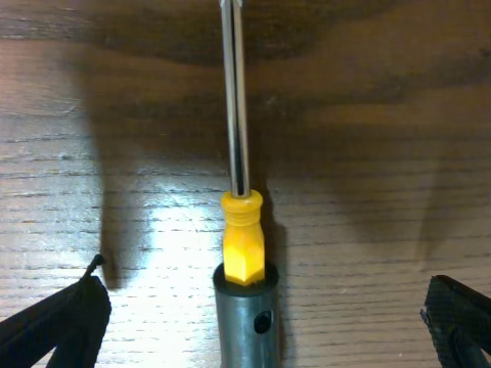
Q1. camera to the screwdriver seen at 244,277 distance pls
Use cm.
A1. 8.6 cm

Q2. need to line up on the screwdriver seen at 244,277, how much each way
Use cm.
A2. Left: 0.5 cm, then up: 1.3 cm

